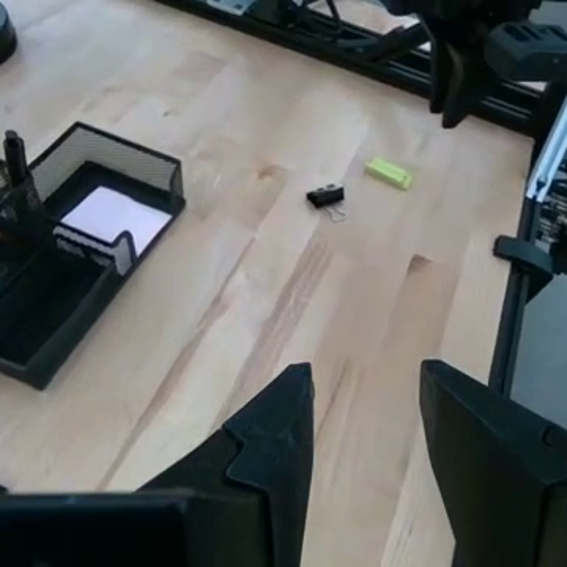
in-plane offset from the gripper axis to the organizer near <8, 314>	240 mm left, 91 mm down.
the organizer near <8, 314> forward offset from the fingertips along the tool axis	250 mm.
